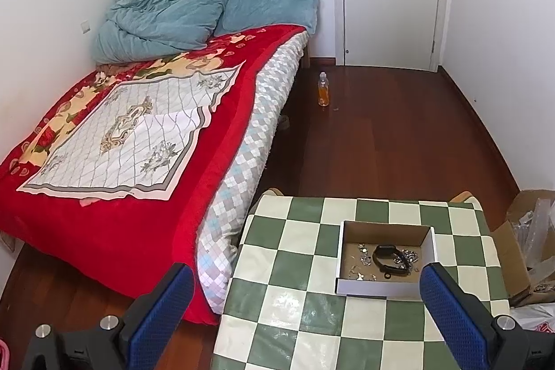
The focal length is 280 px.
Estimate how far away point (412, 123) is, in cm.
160.3
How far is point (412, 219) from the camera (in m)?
0.585
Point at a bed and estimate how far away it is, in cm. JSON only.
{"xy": [124, 158], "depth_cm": 74.8}
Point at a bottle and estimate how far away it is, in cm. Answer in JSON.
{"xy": [324, 89], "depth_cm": 170.0}
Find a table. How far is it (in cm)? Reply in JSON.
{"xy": [348, 363], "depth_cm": 38.5}
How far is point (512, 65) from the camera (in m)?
1.047
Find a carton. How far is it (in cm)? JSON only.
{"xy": [532, 238], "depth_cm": 78.9}
